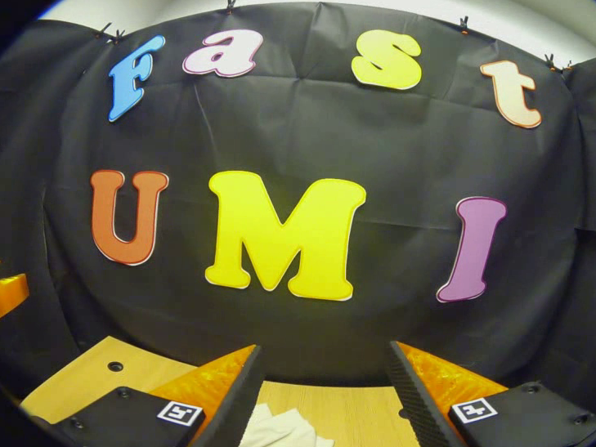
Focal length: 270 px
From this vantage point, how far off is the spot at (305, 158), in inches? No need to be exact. Estimated at 23in.
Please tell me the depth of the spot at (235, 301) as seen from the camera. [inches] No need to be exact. Close to 25in.
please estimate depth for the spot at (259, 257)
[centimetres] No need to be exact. Roughly 61cm from the viewpoint.
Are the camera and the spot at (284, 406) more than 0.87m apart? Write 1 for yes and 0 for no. 0
